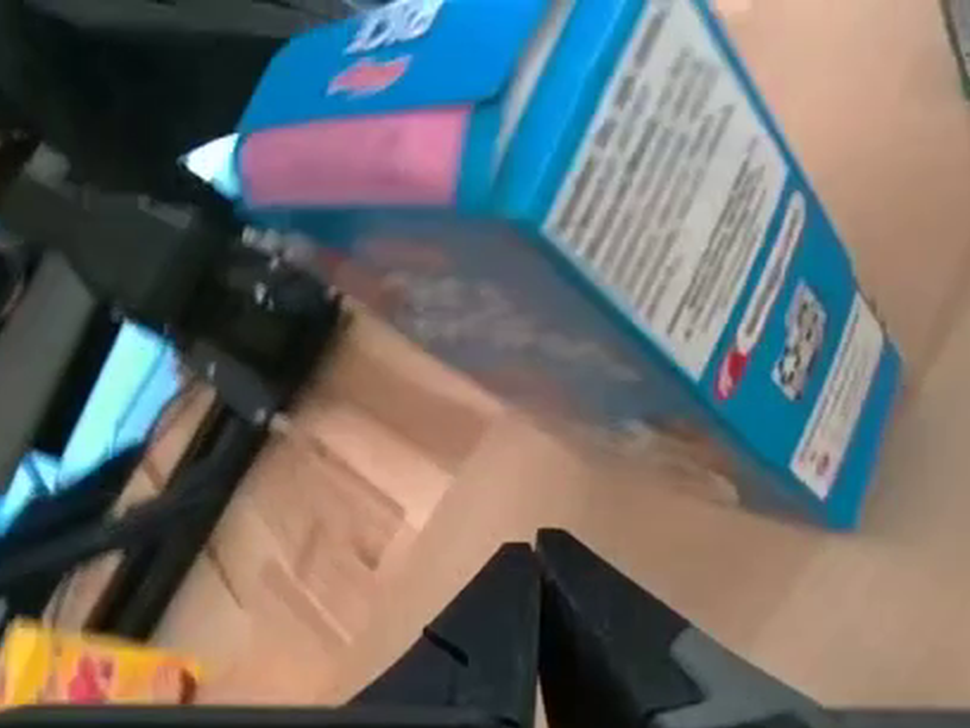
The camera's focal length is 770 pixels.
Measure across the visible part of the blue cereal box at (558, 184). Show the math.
Actual span: about 12.3 cm
Endpoints: (273, 62), (878, 321)
Span in the image = sqrt((878 - 273)^2 + (321 - 62)^2) = 658 px
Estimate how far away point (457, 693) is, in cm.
6.1
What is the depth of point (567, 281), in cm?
9.8
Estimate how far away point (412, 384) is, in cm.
51.5
